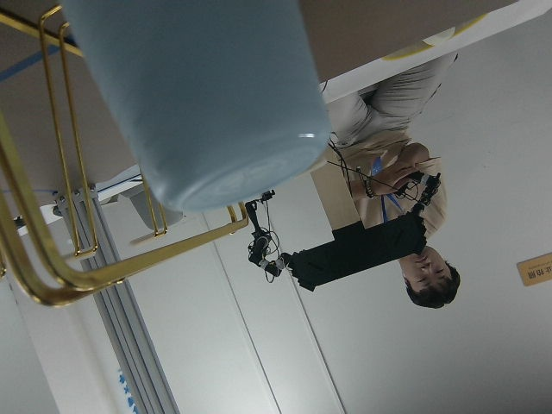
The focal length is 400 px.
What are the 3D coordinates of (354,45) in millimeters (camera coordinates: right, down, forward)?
(104, -216, 529)

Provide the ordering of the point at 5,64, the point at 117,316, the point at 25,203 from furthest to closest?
the point at 117,316, the point at 5,64, the point at 25,203

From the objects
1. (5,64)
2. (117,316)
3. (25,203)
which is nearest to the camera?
(25,203)

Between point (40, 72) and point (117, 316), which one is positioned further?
point (117, 316)

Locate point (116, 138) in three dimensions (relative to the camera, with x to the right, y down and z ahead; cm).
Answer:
(-21.4, -9.4, 53.8)

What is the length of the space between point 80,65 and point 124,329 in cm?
52.9

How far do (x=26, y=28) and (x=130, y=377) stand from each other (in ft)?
2.088

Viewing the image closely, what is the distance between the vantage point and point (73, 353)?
100.19 inches

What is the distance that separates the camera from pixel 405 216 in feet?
4.080

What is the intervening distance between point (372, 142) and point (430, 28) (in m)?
1.061

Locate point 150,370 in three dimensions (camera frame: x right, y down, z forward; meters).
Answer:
(-0.228, 0.294, 0.727)

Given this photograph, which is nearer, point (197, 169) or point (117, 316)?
point (197, 169)

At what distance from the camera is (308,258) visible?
129.1 centimetres

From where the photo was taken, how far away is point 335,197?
126.6 centimetres

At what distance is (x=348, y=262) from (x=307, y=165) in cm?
112.9

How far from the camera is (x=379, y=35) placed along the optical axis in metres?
0.527

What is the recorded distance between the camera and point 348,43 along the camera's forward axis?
20.23 inches

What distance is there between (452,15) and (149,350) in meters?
0.733

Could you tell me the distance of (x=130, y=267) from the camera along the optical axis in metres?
0.150

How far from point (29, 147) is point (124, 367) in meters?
0.446

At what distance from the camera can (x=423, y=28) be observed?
1.843 ft

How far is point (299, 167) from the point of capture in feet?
0.543
